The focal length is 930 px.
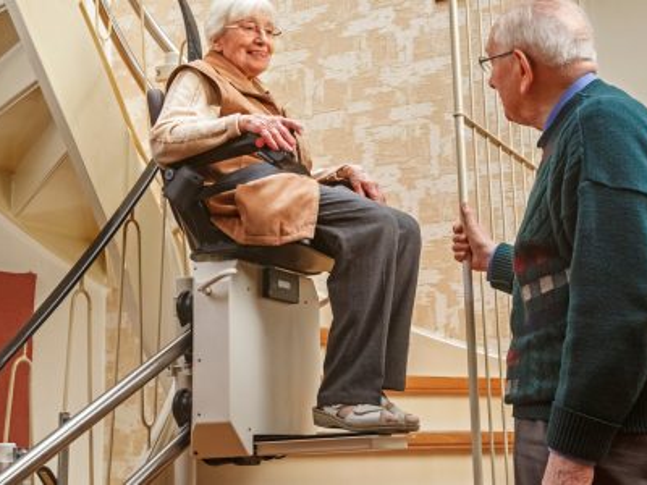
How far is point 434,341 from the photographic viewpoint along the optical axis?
315 centimetres

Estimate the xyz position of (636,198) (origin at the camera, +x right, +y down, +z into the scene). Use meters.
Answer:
(0.40, -0.06, 1.19)

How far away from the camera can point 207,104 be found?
217 centimetres

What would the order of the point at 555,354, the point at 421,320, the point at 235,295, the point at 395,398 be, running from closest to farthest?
1. the point at 555,354
2. the point at 235,295
3. the point at 395,398
4. the point at 421,320

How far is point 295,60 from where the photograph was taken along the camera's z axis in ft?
12.9

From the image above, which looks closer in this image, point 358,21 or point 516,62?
point 516,62

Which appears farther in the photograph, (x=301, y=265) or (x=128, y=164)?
(x=128, y=164)

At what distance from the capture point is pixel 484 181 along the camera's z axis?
347cm

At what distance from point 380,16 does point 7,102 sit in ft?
5.00

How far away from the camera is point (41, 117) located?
3339 mm

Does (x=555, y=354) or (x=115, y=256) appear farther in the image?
(x=115, y=256)

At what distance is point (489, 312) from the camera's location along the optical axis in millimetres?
3374

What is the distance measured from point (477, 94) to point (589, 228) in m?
2.41

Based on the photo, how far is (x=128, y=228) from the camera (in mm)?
2844

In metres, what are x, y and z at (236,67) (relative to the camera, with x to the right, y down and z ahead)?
(-0.22, -0.44, 2.31)

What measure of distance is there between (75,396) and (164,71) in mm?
1693

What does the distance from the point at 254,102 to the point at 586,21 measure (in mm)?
1038

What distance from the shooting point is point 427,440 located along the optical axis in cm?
225

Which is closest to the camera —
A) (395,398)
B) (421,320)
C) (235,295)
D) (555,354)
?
(555,354)

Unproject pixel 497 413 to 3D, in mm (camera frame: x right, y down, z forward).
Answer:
(505, 497, 2718)

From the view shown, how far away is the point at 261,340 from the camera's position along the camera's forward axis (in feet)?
6.76

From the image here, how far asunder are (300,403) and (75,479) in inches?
81.9

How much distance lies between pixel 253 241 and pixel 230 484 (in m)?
0.61
